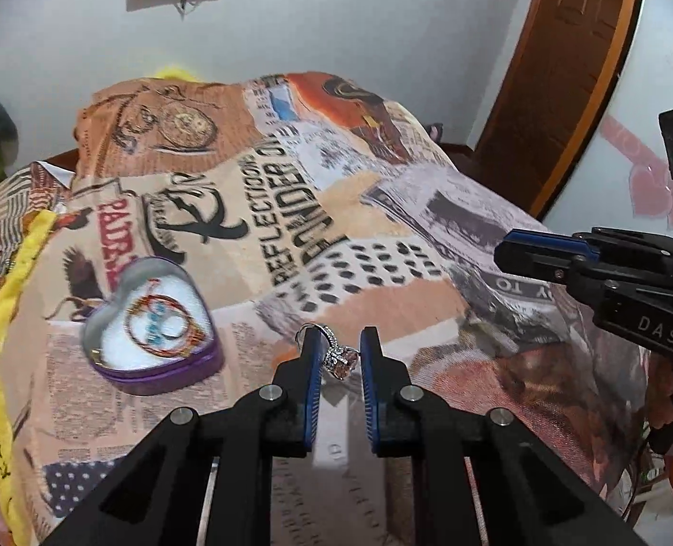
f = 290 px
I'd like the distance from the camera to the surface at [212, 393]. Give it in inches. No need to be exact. About 7 in.
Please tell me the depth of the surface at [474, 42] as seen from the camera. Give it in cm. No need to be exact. About 129 cm.
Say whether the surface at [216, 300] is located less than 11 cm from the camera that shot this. No.
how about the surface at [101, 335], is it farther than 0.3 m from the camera No.
